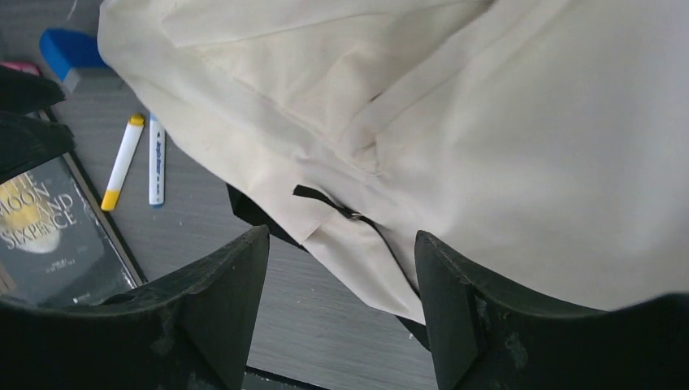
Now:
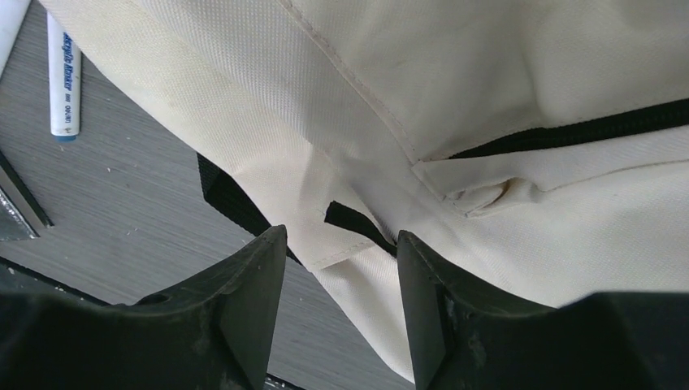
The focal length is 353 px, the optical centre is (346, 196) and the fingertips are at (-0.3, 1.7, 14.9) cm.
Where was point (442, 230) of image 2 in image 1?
[368, 189]
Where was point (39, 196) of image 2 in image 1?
[140, 259]
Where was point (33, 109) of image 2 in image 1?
[139, 196]
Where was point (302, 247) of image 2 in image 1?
[291, 226]
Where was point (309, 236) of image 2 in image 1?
[292, 216]
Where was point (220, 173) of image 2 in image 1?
[241, 195]
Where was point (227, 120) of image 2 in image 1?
[236, 153]
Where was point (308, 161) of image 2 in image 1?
[282, 167]
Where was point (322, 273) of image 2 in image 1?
[308, 242]
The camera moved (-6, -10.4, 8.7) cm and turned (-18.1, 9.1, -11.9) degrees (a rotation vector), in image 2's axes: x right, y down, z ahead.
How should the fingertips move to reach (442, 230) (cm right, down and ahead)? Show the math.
Match in image 1: (368, 189)
Lens distortion: small
Without the rotation = (368, 189) rotated by (18.1, -9.1, 11.9) degrees = (325, 72)
Disparity in y = 72 - 230 = -158 px
Pixels from centre = 72 - 196 = -124 px
Depth = (focal length · move down - pixels from centre · move ahead) / disparity = (353 · (-10.4) - (-124) · 8.7) / (-158) = (-3671.2 - (-1078.8)) / (-158) = -2592.4 / (-158) = 16.4 cm
Right of the camera = (x - centre x) · depth / focal length = (442 - 346) · 16.4 / 353 = 4.5 cm
Down from the camera = (y - centre y) · depth / focal length = (230 - 196) · 16.4 / 353 = 1.6 cm
From the fingertips = (right, down, depth) - fingertips = (4.5, 1.6, 16.4) - (-0.3, 1.7, 14.9) = (4.8, -0.1, 1.5) cm
Between the fingers? maybe
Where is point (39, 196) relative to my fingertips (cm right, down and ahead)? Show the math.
Match in image 1: (140, 259)
Lens distortion: small
Without the rotation = (140, 259) rotated by (18.1, -9.1, 11.9) degrees = (55, 91)
Disparity in y = 91 - 196 = -105 px
Pixels from centre = 91 - 196 = -105 px
Depth = (focal length · move down - pixels from centre · move ahead) / disparity = (353 · (-10.4) - (-105) · 8.7) / (-105) = (-3671.2 - (-913.5)) / (-105) = -2757.7 / (-105) = 26.3 cm
Right of the camera ≈ -23.2 cm
Down from the camera ≈ 0.0 cm
From the fingertips = (right, down, depth) - fingertips = (-23.2, 0.0, 26.3) - (-0.3, 1.7, 14.9) = (-22.9, -1.7, 11.4) cm
Between the fingers? no
